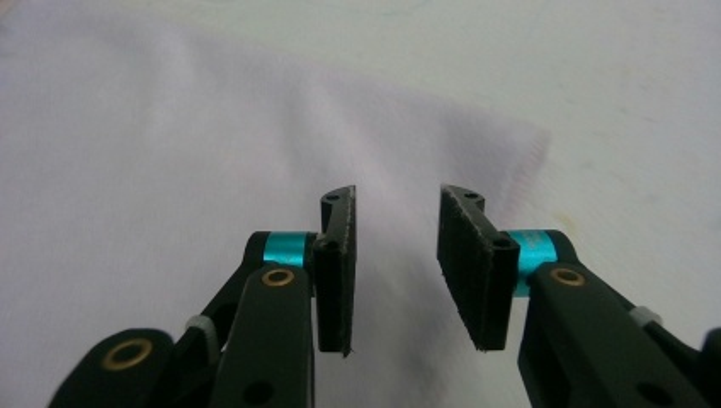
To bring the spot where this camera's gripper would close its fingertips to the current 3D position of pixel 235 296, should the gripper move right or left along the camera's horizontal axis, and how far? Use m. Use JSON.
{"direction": "left", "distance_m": 0.034}

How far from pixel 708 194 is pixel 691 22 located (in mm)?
127

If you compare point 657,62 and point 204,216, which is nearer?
point 204,216

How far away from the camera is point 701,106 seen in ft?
0.567

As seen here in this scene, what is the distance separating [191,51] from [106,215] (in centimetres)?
13.0

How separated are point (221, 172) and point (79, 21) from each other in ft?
0.758

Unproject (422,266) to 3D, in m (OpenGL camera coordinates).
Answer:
(0.024, -0.024, -0.141)

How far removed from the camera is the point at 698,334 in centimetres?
11.8

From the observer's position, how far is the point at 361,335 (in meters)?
0.129

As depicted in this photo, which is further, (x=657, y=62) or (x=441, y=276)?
(x=657, y=62)

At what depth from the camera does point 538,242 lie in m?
0.078

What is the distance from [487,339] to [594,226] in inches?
3.76

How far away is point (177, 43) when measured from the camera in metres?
0.255

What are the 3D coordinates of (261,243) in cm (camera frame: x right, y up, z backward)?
(-2.3, -0.9, -8.4)

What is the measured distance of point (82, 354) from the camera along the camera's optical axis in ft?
0.438

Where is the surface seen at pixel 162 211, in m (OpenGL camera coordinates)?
(-0.091, -0.004, -0.170)

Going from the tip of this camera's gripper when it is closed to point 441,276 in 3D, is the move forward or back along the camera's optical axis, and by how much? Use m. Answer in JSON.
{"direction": "forward", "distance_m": 0.026}

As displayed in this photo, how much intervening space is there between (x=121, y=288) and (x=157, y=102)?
120 mm

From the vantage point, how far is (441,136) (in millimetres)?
179

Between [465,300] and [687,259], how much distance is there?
105 millimetres

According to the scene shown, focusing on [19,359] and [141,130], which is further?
[141,130]

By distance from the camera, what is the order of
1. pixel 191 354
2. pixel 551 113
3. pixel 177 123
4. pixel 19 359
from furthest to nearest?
pixel 177 123 > pixel 551 113 > pixel 19 359 > pixel 191 354

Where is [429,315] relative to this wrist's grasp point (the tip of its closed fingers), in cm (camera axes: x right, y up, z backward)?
(1.6, -3.3, -1.8)

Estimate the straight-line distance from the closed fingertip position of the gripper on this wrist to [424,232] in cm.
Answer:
4.1

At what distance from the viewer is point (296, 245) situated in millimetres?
83

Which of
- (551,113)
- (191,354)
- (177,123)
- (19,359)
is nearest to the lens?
(191,354)

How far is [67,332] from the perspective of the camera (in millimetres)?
138
